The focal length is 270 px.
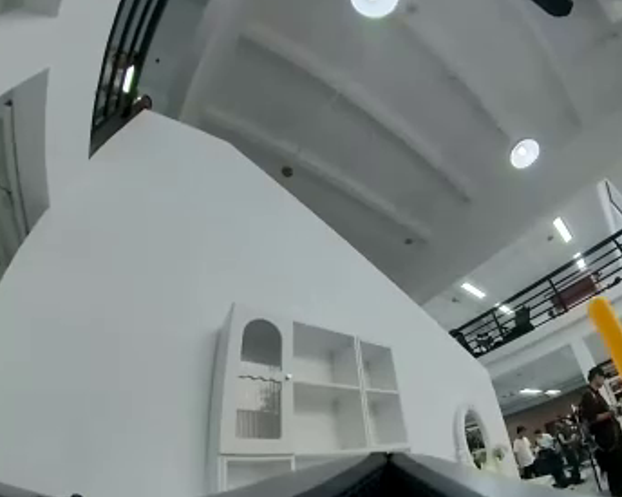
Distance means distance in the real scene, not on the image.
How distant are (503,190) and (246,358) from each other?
5926 mm

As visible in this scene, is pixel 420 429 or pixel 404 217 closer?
pixel 420 429

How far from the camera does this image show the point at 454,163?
4.869 metres

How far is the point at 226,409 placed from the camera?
891 mm

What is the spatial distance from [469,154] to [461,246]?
206.1 centimetres

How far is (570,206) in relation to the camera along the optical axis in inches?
177.48

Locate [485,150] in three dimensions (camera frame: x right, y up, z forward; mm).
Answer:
(3127, 2043, 4587)

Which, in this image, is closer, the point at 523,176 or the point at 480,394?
the point at 480,394

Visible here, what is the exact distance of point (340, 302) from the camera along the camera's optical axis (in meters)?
1.978

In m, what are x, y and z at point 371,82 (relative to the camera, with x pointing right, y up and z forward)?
(0.838, 2.745, 4.312)

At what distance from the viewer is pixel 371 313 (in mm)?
2066

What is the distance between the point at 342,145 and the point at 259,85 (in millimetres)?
1679

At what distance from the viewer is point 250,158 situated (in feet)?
16.160

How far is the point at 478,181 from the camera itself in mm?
4950

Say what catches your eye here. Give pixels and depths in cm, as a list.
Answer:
- yellow screwdriver [621, 349]: 9.9 cm

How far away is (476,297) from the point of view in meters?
5.685

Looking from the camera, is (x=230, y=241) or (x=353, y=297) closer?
(x=230, y=241)

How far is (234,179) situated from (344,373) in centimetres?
170.1
